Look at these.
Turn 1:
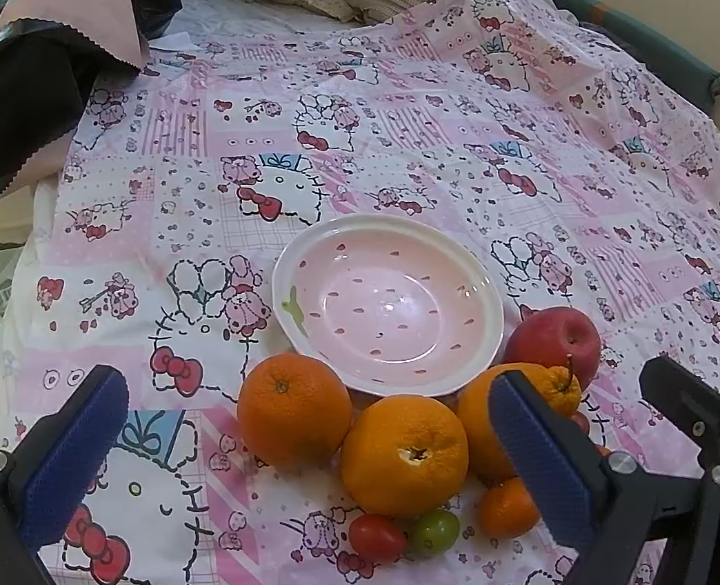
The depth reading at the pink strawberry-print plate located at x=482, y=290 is 38.4 centimeters.
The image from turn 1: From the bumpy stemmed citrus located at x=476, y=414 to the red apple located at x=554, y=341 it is 9.6 centimeters.
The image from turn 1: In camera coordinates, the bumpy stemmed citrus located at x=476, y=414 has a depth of 26.7 centimeters.
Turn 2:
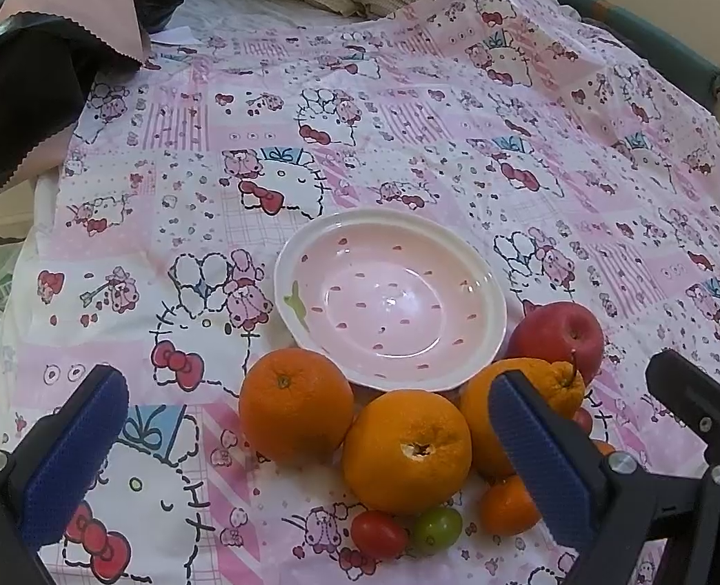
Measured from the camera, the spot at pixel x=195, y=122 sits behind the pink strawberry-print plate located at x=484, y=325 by 13.5 centimeters.
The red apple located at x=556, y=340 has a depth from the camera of 30.7 centimeters.
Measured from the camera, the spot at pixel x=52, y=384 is 25.0 centimeters away.
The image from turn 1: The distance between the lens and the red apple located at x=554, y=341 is 30.9 centimeters.
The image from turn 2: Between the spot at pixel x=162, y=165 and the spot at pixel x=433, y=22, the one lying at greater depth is the spot at pixel x=433, y=22.
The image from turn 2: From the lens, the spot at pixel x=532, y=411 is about 9.6 centimeters away.
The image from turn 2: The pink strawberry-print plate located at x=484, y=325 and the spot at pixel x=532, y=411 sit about 26.7 centimeters from each other.
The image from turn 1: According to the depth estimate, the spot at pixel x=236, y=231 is 39.7 centimeters from the camera.
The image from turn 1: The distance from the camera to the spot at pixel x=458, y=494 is 27.3 centimeters.
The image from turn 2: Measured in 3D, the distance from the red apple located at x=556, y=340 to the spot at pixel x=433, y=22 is 78.8 centimeters.
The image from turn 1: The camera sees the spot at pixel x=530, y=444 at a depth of 9.3 centimeters.
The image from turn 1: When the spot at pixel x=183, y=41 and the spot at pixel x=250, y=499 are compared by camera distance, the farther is the spot at pixel x=183, y=41.
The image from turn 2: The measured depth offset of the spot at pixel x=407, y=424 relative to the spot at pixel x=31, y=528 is 18.4 centimeters.
